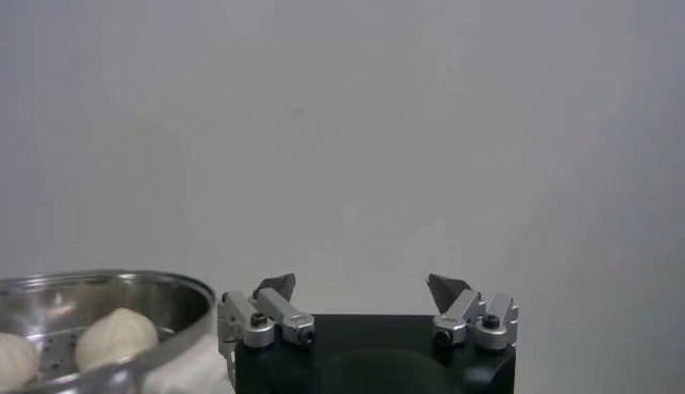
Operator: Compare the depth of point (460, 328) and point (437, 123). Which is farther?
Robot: Point (437, 123) is the more distant one.
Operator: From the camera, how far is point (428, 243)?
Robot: It's roughly 52.4 cm from the lens.
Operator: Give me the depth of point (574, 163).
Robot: Roughly 47.6 cm from the viewpoint.
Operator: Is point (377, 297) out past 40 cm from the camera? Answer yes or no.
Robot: Yes
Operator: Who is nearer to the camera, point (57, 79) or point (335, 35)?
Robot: Point (335, 35), by the look of it.
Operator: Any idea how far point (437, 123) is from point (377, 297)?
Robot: Somewhere around 27.9 cm.
